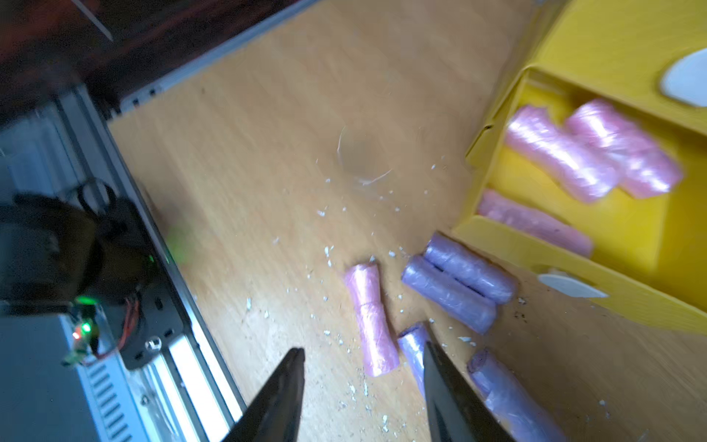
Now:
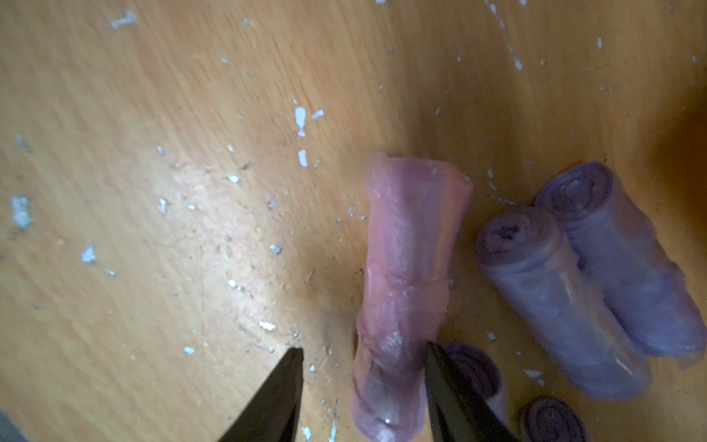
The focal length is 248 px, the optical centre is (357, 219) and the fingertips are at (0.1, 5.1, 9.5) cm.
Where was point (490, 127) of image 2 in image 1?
[394, 232]
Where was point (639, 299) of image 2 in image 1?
[470, 276]
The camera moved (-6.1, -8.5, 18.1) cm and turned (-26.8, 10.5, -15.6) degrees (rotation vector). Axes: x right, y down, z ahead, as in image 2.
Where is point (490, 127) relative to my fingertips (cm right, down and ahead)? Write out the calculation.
Same point in image 1: (394, 232)
Lens distortion: small
Without the rotation = (394, 232) rotated by (26.8, -10.5, 15.6) degrees = (361, 116)
Shift in x = 361 - 490 = -129 px
Pixels from centre = 361 - 357 = 4 px
Depth = (focal length * move right - pixels from centre * move ahead) / shift = (248 * (-6.1) - 4 * 18.1) / (-129) = (-1512.8 - 72.4) / (-129) = -1585.2 / (-129) = 12.3 cm
Right of the camera ≈ 6.6 cm
Down from the camera ≈ -4.2 cm
Offset = (right, down, depth) - fingertips = (6.6, -4.2, 12.3) - (0.1, 5.1, 9.5) = (6.5, -9.3, 2.8) cm
Between the fingers? no
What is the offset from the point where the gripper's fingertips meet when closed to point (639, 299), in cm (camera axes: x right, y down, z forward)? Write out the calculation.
Same point in image 1: (470, 276)
Lens distortion: small
Without the rotation = (470, 276) rotated by (26.8, -10.5, 15.6) degrees = (415, 180)
Shift in x = 415 - 639 = -224 px
Pixels from centre = 415 - 357 = 58 px
Depth = (focal length * move right - pixels from centre * move ahead) / shift = (248 * (-6.1) - 58 * 18.1) / (-224) = (-1512.8 - 1049.8) / (-224) = -2562.6 / (-224) = 11.4 cm
Right of the camera ≈ 13.0 cm
Down from the camera ≈ 3.5 cm
Offset = (right, down, depth) - fingertips = (13.0, 3.5, 11.4) - (0.1, 5.1, 9.5) = (12.9, -1.6, 1.9) cm
Between the fingers? no
